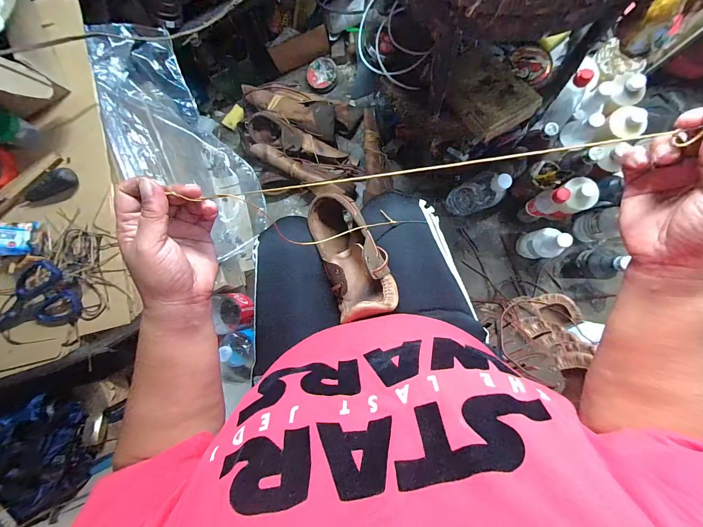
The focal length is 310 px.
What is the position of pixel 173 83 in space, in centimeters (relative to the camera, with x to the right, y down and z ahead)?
(-34.6, -34.9, 60.0)

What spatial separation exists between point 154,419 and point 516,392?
327 mm

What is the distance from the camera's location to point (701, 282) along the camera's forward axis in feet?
0.78

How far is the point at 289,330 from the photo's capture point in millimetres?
500

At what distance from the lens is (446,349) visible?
27.5 centimetres

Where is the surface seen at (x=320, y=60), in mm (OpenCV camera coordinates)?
(-89, -589, 894)

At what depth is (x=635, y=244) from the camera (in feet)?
0.87

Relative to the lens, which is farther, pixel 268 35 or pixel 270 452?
pixel 268 35

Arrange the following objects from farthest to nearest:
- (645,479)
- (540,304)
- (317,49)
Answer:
1. (317,49)
2. (540,304)
3. (645,479)

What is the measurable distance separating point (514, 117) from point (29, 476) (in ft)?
3.10

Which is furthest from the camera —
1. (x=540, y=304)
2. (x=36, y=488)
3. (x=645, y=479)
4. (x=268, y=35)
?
(x=268, y=35)

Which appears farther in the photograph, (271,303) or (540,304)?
(540,304)

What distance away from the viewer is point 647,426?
260 mm

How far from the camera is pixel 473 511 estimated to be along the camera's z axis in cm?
17.6

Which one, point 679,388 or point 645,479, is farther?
point 679,388

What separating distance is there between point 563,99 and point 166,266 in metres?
0.87

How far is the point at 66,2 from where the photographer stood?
19.43 inches

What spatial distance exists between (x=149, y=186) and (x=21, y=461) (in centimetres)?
52.5

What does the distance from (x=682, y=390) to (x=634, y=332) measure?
0.169 ft

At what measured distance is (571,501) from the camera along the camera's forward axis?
0.17m

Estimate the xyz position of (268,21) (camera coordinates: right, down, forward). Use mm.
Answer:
(-213, -624, 795)

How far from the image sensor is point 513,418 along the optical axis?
21.1cm

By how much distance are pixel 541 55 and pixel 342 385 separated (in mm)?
666
